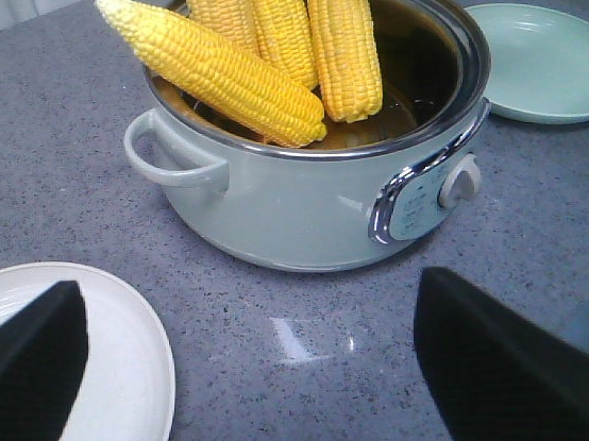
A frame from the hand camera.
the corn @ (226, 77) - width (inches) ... 1.7
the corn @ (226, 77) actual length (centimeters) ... 18.5
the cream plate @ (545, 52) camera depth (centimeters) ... 57.2
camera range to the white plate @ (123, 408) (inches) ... 12.9
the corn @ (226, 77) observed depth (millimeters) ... 344
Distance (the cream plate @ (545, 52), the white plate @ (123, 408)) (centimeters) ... 54.2
